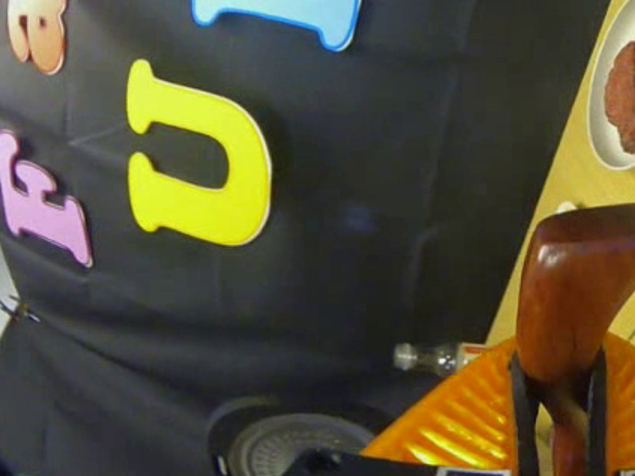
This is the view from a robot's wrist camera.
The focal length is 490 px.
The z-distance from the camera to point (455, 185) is 0.78m.
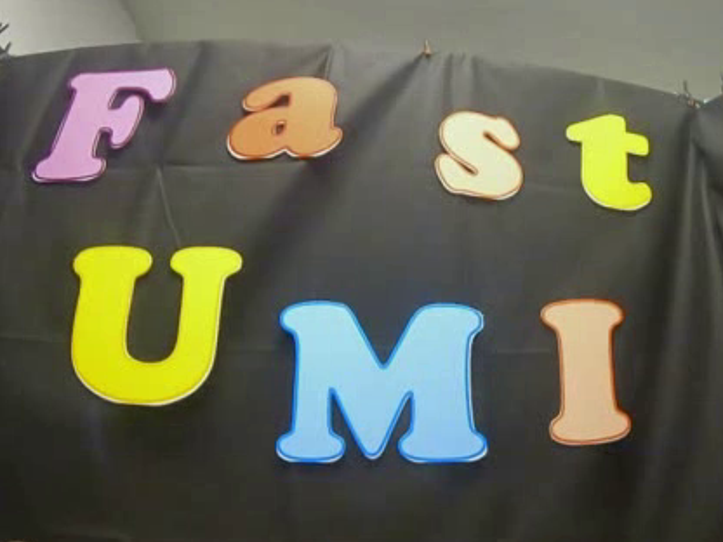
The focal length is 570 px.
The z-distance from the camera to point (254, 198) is 1.11m.
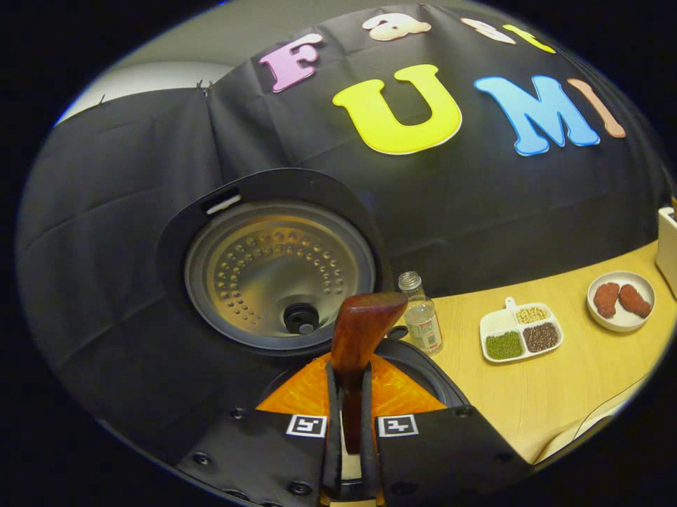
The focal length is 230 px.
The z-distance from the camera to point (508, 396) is 0.20m.
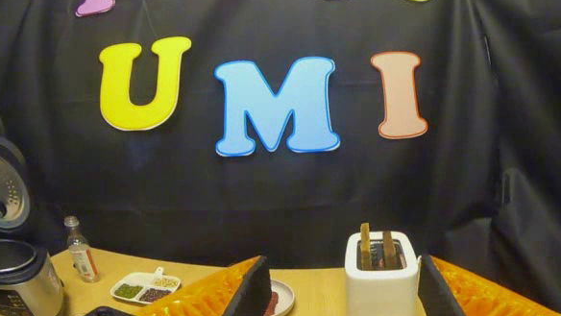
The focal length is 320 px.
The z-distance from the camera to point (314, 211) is 0.91m.
